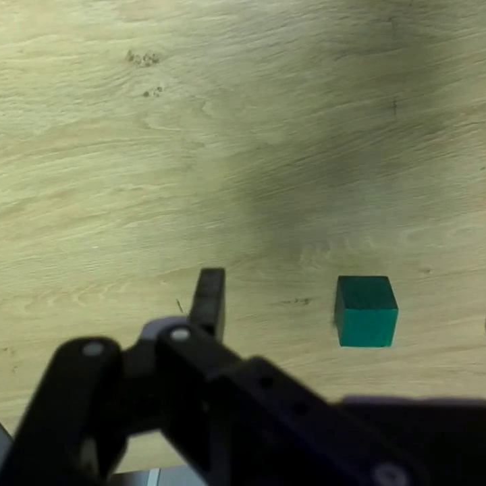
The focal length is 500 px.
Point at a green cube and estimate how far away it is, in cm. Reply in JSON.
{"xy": [366, 308], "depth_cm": 46.2}
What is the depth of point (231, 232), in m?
0.469
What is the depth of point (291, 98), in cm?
39.7
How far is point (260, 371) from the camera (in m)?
0.095
